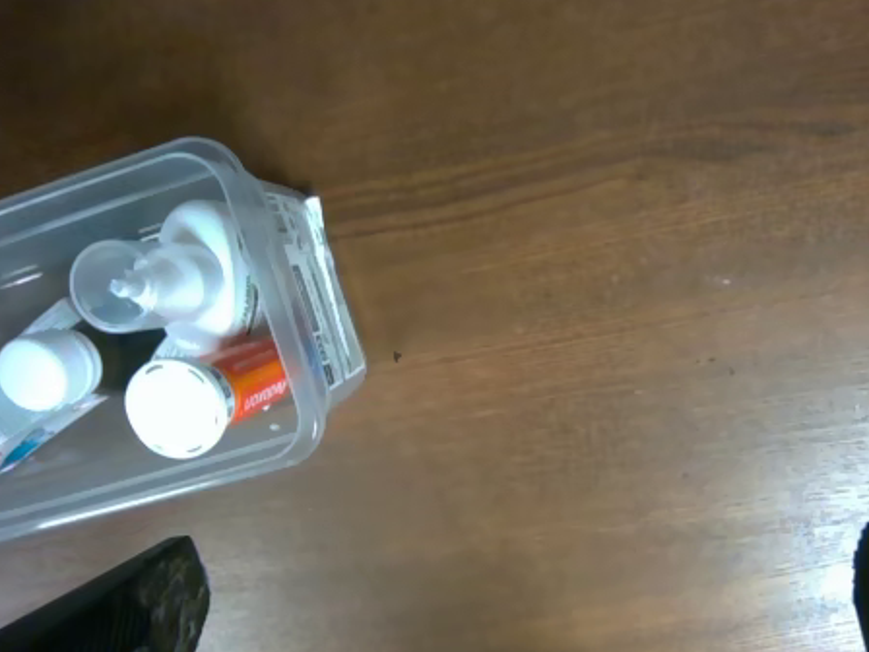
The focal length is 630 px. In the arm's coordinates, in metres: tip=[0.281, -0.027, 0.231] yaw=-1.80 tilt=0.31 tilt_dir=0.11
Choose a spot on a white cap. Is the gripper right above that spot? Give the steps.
White cap: pixel (51, 359)
Going straight down, the gripper lands at: (554, 345)
Offset right in the picture ~ -0.188 m
Offset up in the picture ~ 0.006 m (measured parallel to the ground, though from here the point appears below the landing spot)
Picture right, in the arm's axes = (cos(yaw), sin(yaw)) = (cos(-1.80), sin(-1.80)) = (-0.227, -0.974)
Picture up, in the arm's axes = (-sin(yaw), cos(yaw)) = (0.974, -0.227)
Move = offset right * picture right + offset up * picture up = -0.188 * (-0.227, -0.974) + 0.006 * (0.974, -0.227) = (0.049, 0.182) m
New position = tip + move = (0.281, -0.027) + (0.049, 0.182) = (0.330, 0.155) m
Distance to move = sqrt(0.049**2 + 0.182**2) = 0.188 m
Lined up (within 0.02 m)? 0.188 >= 0.02, so no
